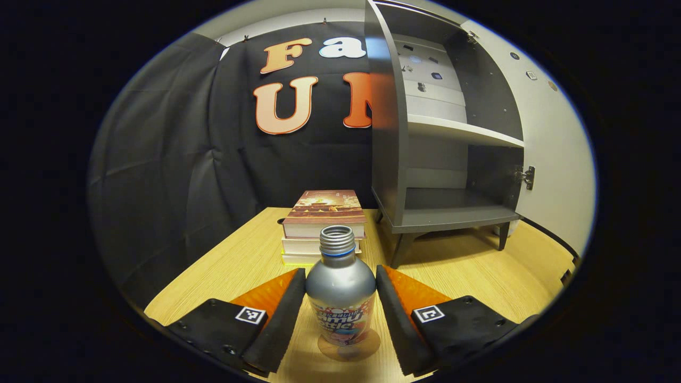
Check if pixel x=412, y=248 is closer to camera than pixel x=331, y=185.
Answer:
Yes
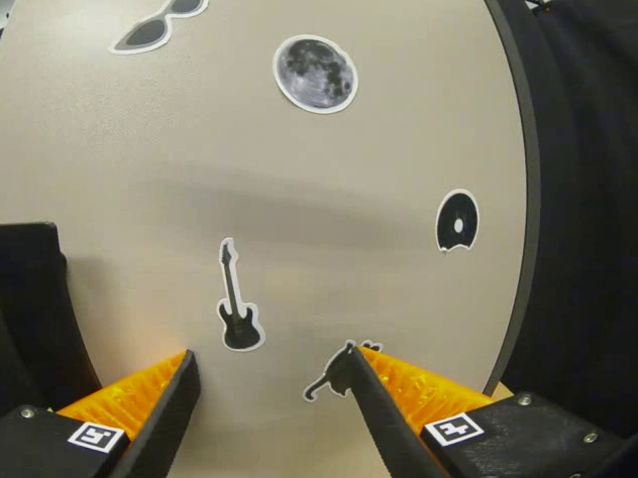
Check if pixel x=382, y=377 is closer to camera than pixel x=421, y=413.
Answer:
No
